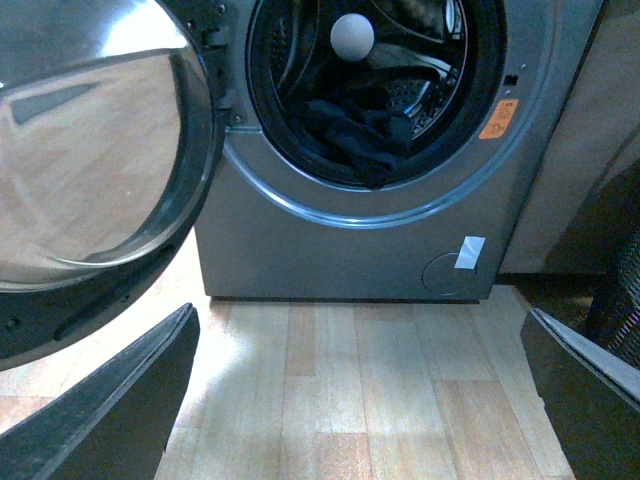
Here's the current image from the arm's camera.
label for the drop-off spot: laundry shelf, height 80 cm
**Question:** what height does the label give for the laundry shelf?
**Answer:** 80 cm

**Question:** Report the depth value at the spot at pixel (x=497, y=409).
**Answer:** 69.9 cm.

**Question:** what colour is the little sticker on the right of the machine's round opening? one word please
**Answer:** orange

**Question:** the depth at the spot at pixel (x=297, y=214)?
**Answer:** 75.5 cm.

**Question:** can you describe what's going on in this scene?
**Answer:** a dark grey front-loading washing machine stands on a light wood-look floor with its round door swung open to the left. some dark fabric is bunched up in the opening. two dark gripper fingers poke in from the lower corners, and there's a dark mesh-like thing at the right edge.

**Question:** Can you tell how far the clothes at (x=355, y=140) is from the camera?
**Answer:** 68.4 cm.

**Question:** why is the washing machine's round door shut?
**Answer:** it isn't shut, it's wide open

